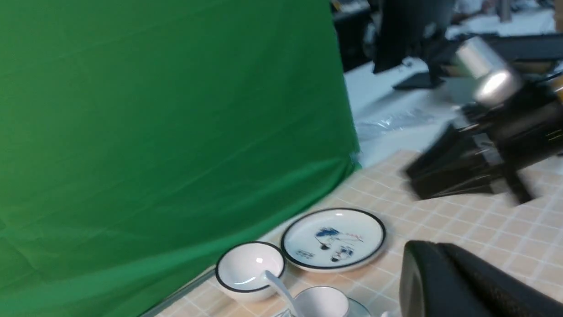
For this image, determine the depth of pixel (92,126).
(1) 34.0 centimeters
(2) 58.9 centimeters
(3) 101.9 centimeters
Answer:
2
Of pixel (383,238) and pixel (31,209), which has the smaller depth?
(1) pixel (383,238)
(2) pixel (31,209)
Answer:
2
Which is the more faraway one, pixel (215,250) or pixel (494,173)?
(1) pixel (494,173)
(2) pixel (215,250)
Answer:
2
